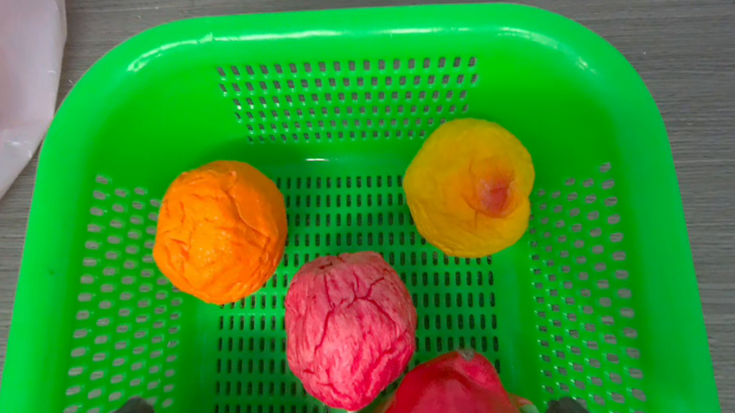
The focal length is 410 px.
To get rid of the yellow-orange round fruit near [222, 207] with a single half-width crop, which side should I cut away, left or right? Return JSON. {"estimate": "left"}
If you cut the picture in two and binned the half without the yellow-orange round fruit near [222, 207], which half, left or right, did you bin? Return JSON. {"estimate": "right"}
